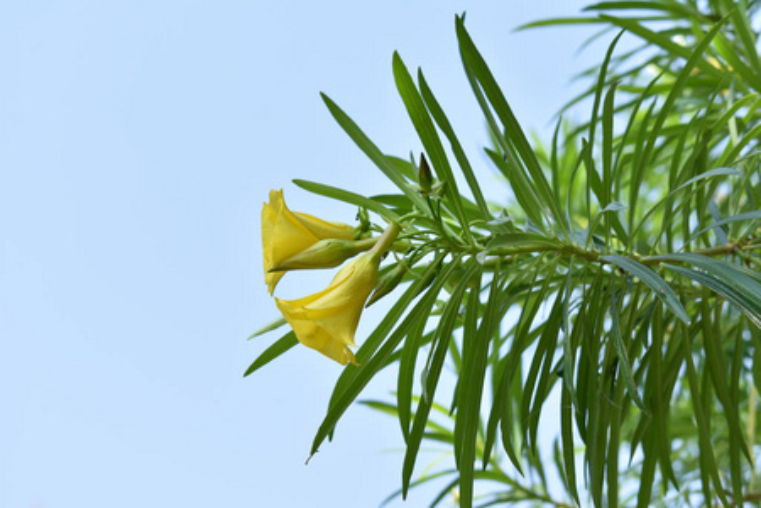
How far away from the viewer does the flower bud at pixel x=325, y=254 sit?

Approx. 55.7 centimetres.

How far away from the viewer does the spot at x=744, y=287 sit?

Approx. 54.2 centimetres.

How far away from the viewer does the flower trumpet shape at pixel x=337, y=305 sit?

Approx. 54.7 centimetres.

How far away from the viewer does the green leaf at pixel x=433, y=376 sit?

Approx. 62.7 centimetres.

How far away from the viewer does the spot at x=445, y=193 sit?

Approx. 60.7 centimetres.

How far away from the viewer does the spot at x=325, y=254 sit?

Approx. 55.7 centimetres.

